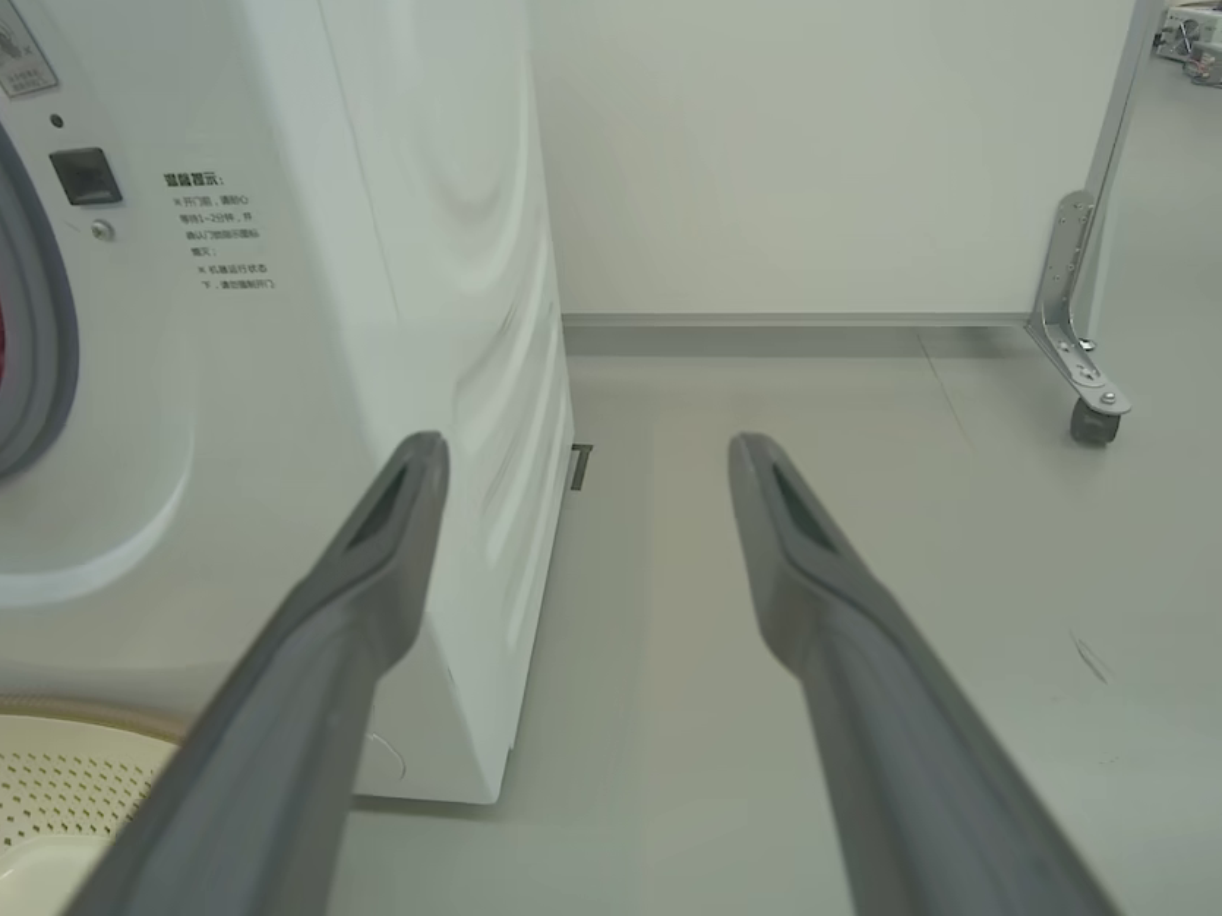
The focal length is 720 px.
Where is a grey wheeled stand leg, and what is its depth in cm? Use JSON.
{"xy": [1104, 406], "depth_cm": 77.5}
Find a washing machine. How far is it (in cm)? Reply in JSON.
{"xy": [160, 69], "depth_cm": 24.1}
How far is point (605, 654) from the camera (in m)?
0.658
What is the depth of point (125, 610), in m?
0.423
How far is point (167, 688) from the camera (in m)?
0.474
